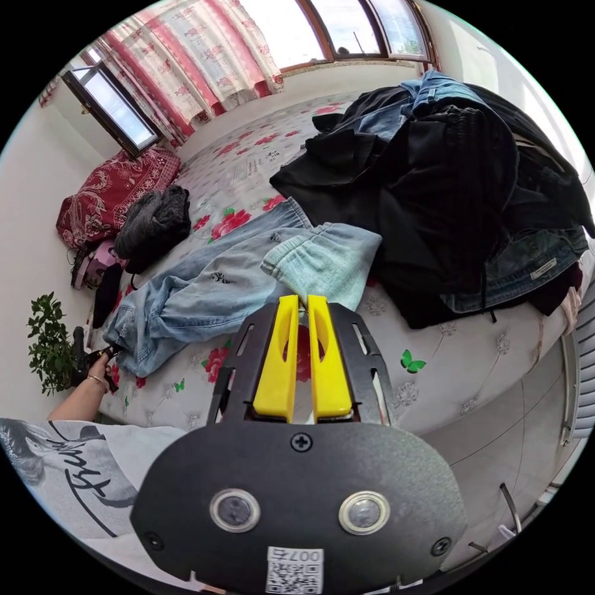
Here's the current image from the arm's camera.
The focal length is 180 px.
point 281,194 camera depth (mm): 526
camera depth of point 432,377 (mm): 214
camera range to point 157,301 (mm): 410
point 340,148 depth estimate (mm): 426
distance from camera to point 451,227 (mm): 201
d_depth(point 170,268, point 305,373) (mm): 179
